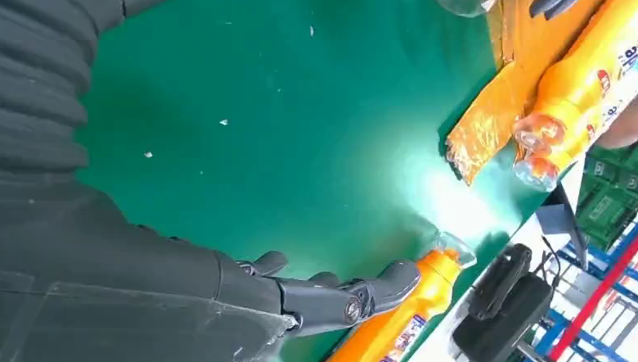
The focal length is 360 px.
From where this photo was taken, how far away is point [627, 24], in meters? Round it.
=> 0.42 m or so.
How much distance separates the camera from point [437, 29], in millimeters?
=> Approximately 312 mm.
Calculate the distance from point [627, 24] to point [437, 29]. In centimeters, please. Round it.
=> That's roughly 29 cm.
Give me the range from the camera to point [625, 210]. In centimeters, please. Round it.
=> Its depth is about 206 cm.
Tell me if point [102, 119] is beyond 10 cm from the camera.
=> yes
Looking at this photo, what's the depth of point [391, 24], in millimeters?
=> Depth: 280 mm.
